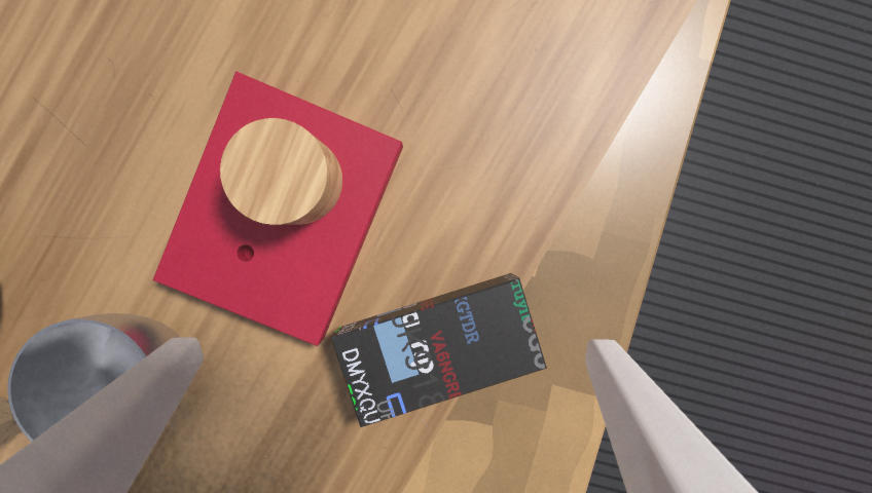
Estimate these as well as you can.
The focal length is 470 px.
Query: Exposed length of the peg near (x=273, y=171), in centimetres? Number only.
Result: 3.5
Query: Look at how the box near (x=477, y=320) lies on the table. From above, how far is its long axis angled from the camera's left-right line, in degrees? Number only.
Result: 17
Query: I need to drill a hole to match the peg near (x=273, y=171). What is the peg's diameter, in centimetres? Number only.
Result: 4.0
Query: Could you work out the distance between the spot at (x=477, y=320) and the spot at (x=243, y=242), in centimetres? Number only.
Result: 11.2
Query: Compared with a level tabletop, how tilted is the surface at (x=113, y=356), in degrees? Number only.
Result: 0
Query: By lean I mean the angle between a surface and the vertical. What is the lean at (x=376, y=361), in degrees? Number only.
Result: 90
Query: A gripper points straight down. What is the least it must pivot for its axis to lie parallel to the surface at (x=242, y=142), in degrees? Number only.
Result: 90
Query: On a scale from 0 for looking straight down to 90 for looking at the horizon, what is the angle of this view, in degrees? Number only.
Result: 3
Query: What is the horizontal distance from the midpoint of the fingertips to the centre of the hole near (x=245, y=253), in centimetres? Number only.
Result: 7.5
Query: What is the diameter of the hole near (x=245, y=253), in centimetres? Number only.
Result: 0.8
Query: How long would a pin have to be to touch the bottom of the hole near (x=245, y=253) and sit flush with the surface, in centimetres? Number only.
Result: 0.9
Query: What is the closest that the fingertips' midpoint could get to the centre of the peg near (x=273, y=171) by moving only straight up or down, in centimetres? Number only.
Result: 6.5
